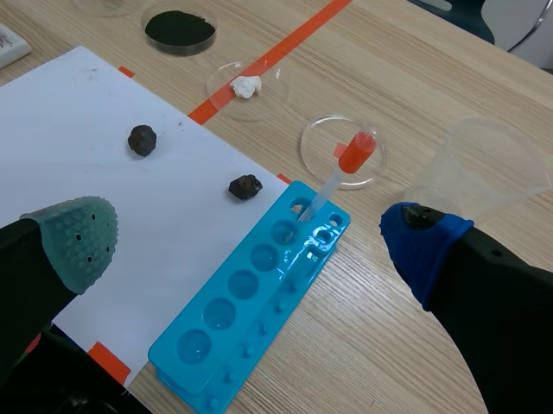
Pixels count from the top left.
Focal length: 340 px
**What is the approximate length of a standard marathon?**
A standard marathon is approximately 42.2 kilometres long.

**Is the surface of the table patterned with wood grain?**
Yes, the table has a light wood-grain surface.

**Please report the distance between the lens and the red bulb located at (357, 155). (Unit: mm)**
174mm.

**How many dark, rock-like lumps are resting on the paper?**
Two lumps

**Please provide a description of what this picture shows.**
Two gripper fingers extend over a wooden table that holds a blue rack with a red-topped dropper, a white sheet bearing two dark lumps, several clear shallow dishes, and a clear plastic cup.

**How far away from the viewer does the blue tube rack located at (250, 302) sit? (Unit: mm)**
208mm.

